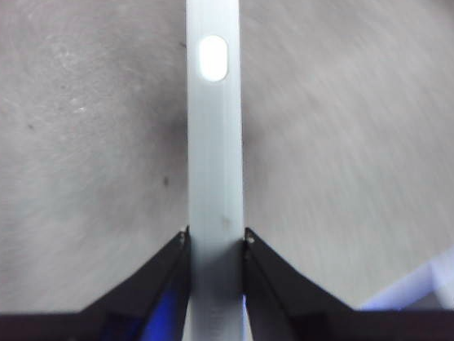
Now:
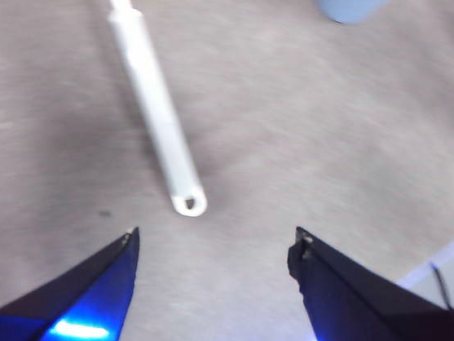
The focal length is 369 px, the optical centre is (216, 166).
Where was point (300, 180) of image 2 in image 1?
[352, 146]
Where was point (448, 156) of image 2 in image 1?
out of view
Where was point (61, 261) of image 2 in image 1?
[135, 220]
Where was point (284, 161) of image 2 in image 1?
[335, 128]
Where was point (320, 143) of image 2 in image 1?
[375, 108]
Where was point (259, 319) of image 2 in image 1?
on the gripper
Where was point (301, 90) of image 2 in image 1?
[355, 57]
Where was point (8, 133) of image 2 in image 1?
[91, 116]
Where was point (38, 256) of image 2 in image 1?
[117, 216]
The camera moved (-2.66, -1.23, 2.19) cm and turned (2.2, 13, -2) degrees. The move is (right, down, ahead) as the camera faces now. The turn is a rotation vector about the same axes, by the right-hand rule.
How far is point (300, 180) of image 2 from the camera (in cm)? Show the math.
In image 1: (352, 146)
Lens distortion: small
Without the rotation = (352, 146) rotated by (-2.2, -13, 2) degrees = (263, 164)
Parallax in x = 263 - 300 = -37 px
Pixels from centre = 263 - 216 = 47 px
Depth = (focal length · move right - pixels from centre · move ahead) / parallax = (369 · (-2.66) - 47 · 2.19) / (-37) = (-981.54 - 102.93) / (-37) = -1084.47 / (-37) = 29.3 cm
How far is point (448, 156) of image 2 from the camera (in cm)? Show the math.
In image 1: out of view, so can't triangulate
Depth ≈ 32.5 cm
